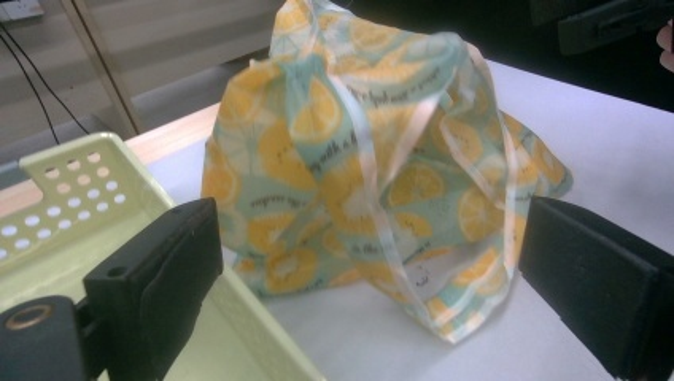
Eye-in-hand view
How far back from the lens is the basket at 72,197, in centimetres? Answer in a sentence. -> The camera sees the basket at 72,197 at a depth of 28.6 centimetres.
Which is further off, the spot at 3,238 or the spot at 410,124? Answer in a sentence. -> In terms of distance to the camera, between the spot at 3,238 and the spot at 410,124 the larger belongs to the spot at 3,238.
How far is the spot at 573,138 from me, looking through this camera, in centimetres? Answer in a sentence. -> The spot at 573,138 has a depth from the camera of 40.9 centimetres.
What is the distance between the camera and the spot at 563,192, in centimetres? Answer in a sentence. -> The camera sees the spot at 563,192 at a depth of 32.7 centimetres.
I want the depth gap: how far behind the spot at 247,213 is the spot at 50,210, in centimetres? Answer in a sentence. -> The offset in depth of the spot at 50,210 relative to the spot at 247,213 is 7.0 centimetres.
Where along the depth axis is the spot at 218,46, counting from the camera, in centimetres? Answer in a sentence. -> The range from the camera to the spot at 218,46 is 152.9 centimetres.
